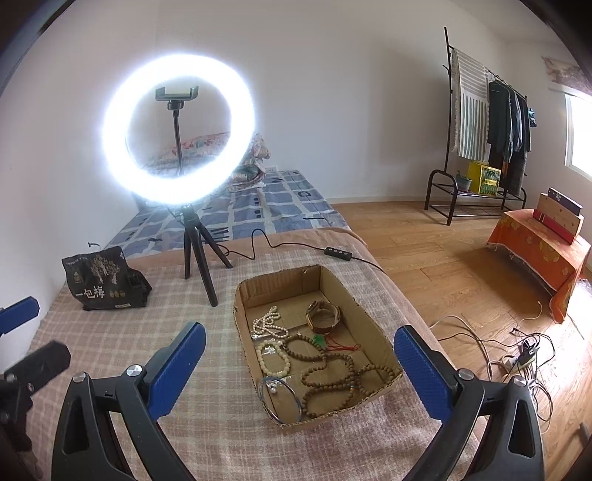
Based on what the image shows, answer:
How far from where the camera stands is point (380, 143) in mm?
1617

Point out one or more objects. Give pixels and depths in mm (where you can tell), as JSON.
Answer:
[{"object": "lit ring light", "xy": [177, 129]}, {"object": "watch", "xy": [323, 314], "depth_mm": 395}, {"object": "cardboard box", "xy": [373, 325], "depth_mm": 298}, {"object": "black printed bag", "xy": [104, 281], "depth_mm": 377}, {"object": "metal bangle", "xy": [275, 401]}]

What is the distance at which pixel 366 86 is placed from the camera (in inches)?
52.68

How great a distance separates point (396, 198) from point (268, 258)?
1.75 metres

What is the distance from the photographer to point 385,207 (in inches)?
69.57

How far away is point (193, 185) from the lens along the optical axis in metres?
0.36

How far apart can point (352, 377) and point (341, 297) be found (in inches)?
5.54

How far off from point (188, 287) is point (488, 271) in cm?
145.6

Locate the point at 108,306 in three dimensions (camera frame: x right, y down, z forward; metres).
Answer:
(-0.450, 0.116, 0.393)

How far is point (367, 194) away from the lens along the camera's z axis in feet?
6.08

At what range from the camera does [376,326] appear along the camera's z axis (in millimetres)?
294

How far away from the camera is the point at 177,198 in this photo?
0.36m

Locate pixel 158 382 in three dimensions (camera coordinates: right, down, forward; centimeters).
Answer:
(-5.0, 4.5, 6.1)

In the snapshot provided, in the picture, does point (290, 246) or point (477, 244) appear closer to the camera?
point (290, 246)

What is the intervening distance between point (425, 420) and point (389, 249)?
1.08 m

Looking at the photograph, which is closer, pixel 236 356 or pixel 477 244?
pixel 236 356

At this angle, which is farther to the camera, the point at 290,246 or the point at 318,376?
the point at 290,246

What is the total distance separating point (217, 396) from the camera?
0.27m
